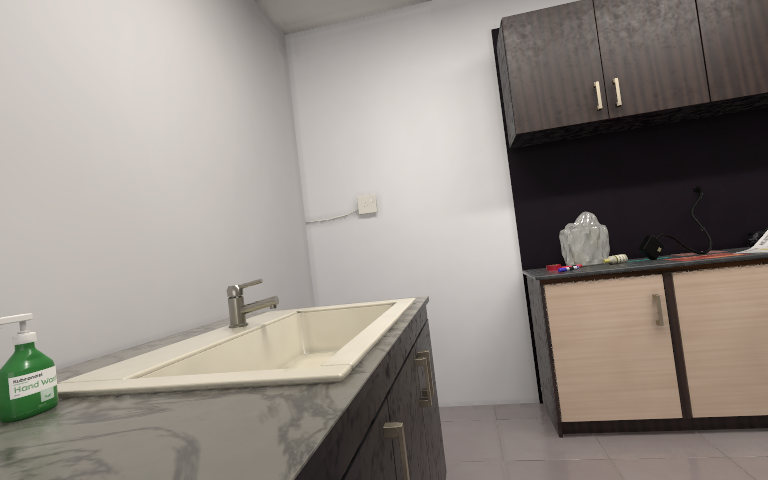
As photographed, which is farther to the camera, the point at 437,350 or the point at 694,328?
the point at 437,350

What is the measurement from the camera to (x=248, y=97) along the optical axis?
222.3 cm

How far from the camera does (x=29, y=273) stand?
1.007m

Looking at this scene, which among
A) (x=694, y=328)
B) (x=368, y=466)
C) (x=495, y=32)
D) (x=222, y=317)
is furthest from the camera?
(x=495, y=32)

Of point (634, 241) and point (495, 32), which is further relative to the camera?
point (495, 32)

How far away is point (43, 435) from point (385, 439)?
527mm

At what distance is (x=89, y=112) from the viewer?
1.230 meters

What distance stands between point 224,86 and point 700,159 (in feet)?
8.549

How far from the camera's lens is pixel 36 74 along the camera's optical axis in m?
1.085

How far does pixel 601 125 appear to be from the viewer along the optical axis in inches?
87.41

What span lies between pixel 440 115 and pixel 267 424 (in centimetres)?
241.1

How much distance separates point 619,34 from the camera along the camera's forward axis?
2.097 metres

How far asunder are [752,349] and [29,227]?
273.7cm

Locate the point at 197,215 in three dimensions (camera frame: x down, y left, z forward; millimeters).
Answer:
(-100, 761, 1672)

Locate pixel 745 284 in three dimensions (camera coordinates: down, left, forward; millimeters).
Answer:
(203, -1646, 1866)

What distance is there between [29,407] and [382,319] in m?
0.747

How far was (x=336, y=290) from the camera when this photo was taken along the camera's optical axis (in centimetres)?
275.4

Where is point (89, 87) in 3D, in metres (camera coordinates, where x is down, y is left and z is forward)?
(-0.462, 0.892, 1.241)

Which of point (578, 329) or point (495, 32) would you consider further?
point (495, 32)

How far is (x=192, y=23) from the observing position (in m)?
1.801

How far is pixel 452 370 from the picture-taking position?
2.596 meters

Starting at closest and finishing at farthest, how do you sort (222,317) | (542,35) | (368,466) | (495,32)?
(368,466) < (222,317) < (542,35) < (495,32)

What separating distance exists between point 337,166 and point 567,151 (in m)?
1.447
